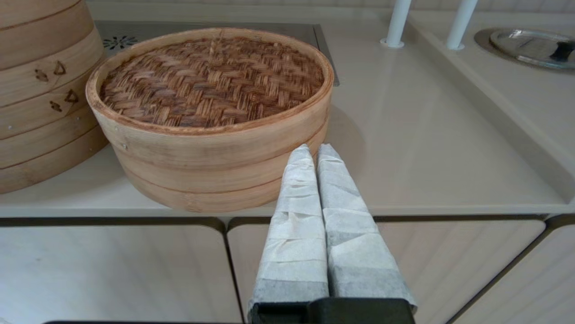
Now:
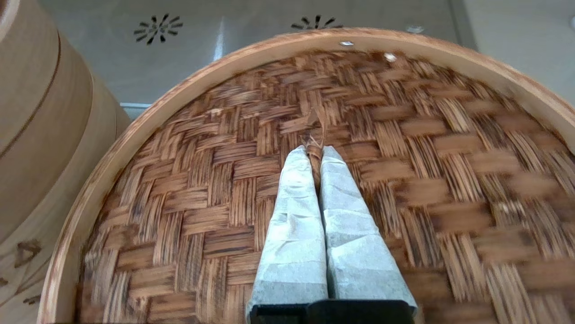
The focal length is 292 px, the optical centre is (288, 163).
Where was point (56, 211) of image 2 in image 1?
[76, 54]
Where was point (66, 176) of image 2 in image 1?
[83, 38]
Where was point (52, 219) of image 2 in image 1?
[74, 58]
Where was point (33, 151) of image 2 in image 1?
[72, 13]
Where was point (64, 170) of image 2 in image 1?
[83, 34]
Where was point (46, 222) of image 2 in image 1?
[71, 58]
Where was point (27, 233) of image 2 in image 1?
[62, 57]
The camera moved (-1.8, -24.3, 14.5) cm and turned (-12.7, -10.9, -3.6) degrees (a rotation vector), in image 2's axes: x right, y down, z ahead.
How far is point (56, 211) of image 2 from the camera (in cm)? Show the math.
In image 1: (76, 54)
Lens distortion: small
With the camera's turn undone = (76, 54) rotated by (12.7, 10.9, 3.6) degrees = (142, -22)
Disparity in y = -22 - 211 = -233 px
Pixels from centre = -22 - 163 = -185 px
Depth = (focal length · move down - pixels from centre · move ahead) / disparity = (292 · (-24.3) - (-185) · 14.5) / (-233) = (-7095.6 - (-2682.5)) / (-233) = -4413.1 / (-233) = 18.9 cm
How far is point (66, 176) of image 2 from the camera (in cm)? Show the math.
In image 1: (83, 38)
Lens distortion: small
With the camera's turn undone = (83, 38) rotated by (12.7, 10.9, 3.6) degrees = (147, -40)
Disparity in y = -40 - 176 = -216 px
Pixels from centre = -40 - 163 = -203 px
Depth = (focal length · move down - pixels from centre · move ahead) / disparity = (292 · (-24.3) - (-203) · 14.5) / (-216) = (-7095.6 - (-2943.5)) / (-216) = -4152.1 / (-216) = 19.2 cm
